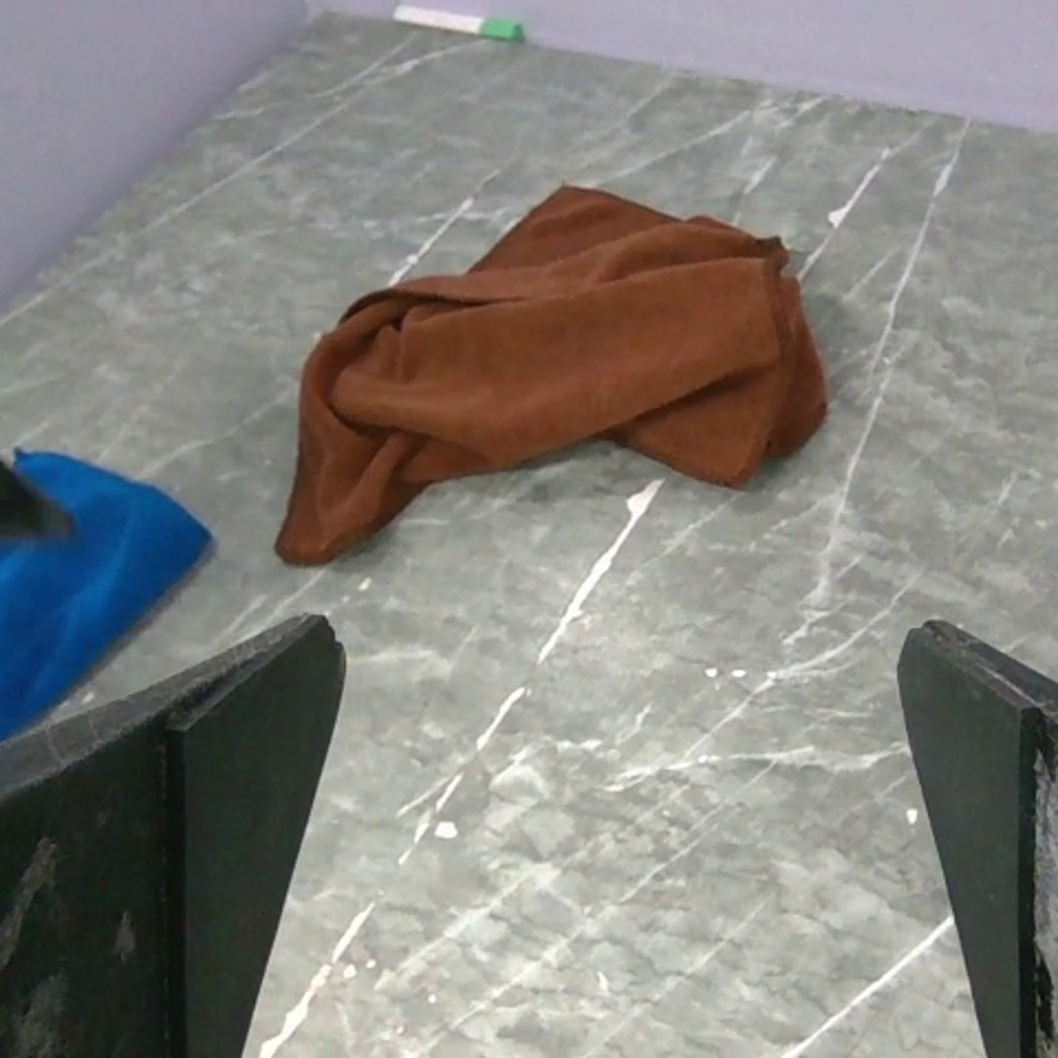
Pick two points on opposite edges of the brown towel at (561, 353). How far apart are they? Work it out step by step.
True span ≈ 24.8 cm
Endpoints: (300, 401), (801, 309)
Span in pixels = √((801 − 300)² + (401 − 309)²) = 509 px
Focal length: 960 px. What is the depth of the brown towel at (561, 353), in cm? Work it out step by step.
Distance = focal length × true span / span in pixels = 960 × 24.8 / 509 = 46.8 cm
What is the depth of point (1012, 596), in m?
0.371
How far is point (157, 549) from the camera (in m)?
0.470
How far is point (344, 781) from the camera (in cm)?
39.7
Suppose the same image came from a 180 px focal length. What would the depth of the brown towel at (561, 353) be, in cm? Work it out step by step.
Distance = focal length × true span / span in pixels = 180 × 24.8 / 509 = 8.8 cm
